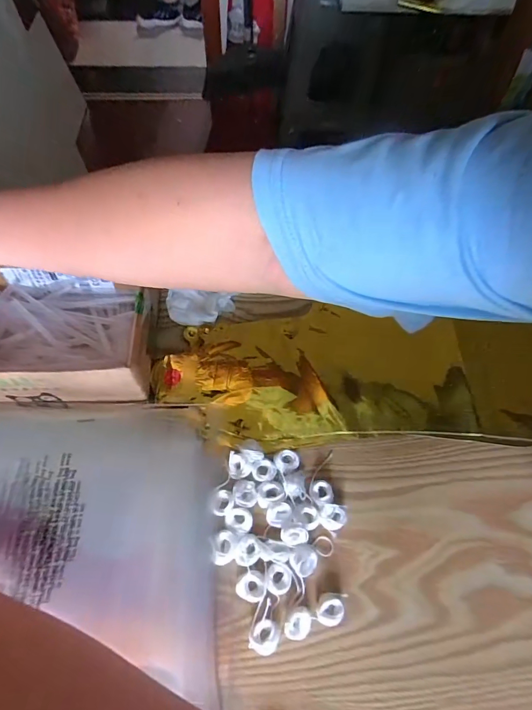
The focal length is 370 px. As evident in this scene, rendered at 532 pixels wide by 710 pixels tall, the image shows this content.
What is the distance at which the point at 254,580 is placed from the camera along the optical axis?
10.92 inches

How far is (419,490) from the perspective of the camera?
12.63 inches

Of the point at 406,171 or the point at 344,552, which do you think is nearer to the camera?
the point at 406,171

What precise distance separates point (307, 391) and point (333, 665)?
207mm

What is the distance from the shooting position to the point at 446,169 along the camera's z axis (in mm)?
173

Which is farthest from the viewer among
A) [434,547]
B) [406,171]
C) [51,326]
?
[51,326]

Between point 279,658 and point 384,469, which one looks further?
point 384,469

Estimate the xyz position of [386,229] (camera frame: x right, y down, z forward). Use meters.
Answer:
(0.058, -0.060, 0.182)

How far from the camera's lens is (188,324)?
1.209 feet

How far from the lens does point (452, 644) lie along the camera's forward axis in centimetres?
27.4

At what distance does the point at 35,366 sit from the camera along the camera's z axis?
0.297 m

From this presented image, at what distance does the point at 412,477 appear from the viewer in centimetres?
32.6

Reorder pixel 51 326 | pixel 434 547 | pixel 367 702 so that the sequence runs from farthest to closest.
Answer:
pixel 51 326 → pixel 434 547 → pixel 367 702

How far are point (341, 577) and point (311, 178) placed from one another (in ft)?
0.926

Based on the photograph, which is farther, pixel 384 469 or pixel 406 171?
pixel 384 469

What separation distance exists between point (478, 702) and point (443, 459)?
168 mm

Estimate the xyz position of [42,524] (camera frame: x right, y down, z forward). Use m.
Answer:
(-0.170, 0.129, 0.279)

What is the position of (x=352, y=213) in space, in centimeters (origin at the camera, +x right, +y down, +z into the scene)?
(4.3, -7.0, 18.8)

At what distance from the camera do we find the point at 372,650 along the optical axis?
0.271 meters

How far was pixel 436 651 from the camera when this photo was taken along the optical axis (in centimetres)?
27.2

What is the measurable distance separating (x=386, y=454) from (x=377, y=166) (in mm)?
239

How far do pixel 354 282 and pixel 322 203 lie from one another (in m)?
0.045

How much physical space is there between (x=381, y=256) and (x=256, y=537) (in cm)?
22.8
